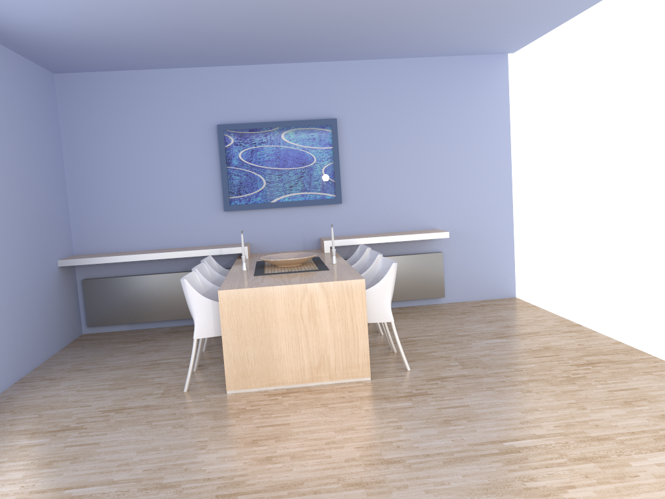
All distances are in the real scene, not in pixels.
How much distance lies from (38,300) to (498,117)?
4.96m

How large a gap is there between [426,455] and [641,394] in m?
1.52

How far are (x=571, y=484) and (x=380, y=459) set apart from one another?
34.3 inches

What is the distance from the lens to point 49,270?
17.5 ft

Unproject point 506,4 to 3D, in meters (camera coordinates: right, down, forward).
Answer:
(1.36, -1.92, 4.52)

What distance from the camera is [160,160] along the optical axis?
19.8ft

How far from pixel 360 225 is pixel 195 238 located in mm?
1770

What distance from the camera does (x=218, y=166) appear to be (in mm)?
6086

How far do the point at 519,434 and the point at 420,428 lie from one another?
0.52 m

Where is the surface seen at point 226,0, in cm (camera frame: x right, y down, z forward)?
(-74, -173, 400)

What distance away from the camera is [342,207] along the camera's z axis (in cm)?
626

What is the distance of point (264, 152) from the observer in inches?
238

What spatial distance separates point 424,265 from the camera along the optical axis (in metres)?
6.32

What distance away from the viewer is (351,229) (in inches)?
248

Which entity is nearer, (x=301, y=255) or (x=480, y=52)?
(x=301, y=255)

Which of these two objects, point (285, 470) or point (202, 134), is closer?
point (285, 470)

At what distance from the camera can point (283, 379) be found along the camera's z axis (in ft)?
13.0

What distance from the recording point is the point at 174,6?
407 centimetres

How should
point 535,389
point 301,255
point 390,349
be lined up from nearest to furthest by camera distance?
point 535,389
point 390,349
point 301,255

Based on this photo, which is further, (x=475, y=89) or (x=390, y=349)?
(x=475, y=89)

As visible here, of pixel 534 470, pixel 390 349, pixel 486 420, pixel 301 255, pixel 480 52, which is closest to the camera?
pixel 534 470

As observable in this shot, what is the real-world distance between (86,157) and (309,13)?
116 inches

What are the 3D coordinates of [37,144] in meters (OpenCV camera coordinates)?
(-2.71, -0.96, 5.29)
